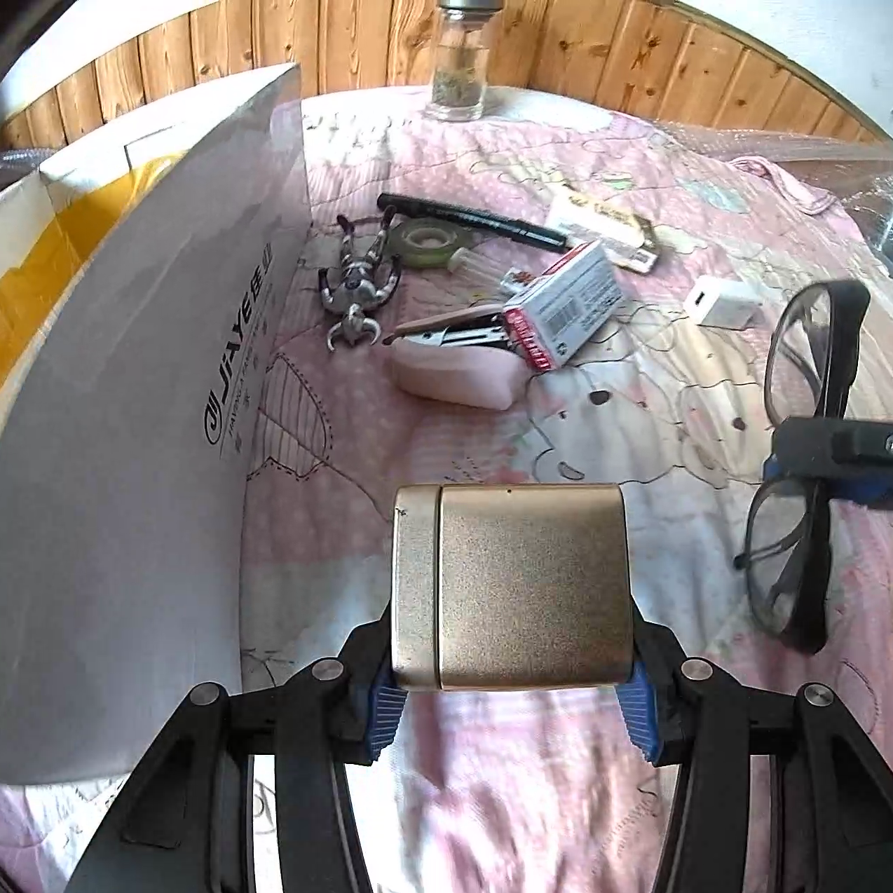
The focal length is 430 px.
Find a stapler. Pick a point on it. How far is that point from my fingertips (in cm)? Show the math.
Where the fingertips would meet: pixel (510, 587), depth ≈ 13.1 cm
Stapler: pixel (459, 355), depth ≈ 17.6 cm
Ahead = object depth - fingertip depth = 17.6 - 13.1 = 4.5 cm
Right of the fingertips ≈ -2.2 cm
Down from the fingertips ≈ -8.5 cm
Total distance = √(ahead² + right² + down²) = √(4.5² + (-2.2)² + (-8.5)²) = 9.9 cm
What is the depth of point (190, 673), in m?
0.090
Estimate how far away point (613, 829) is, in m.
0.119
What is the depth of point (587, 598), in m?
0.085
